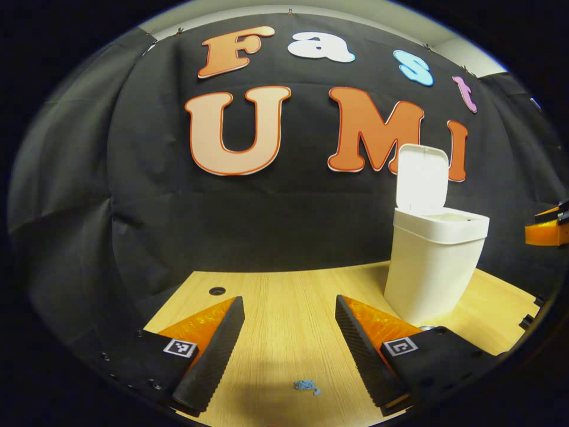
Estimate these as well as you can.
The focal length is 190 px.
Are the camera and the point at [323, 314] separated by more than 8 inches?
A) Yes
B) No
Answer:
A
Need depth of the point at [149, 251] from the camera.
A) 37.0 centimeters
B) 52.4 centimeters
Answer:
B
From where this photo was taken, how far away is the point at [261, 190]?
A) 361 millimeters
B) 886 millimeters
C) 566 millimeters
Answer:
C
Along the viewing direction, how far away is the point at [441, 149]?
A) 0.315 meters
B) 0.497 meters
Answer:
B
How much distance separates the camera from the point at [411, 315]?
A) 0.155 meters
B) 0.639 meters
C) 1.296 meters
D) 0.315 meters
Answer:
D
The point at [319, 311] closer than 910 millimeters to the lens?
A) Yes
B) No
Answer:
A
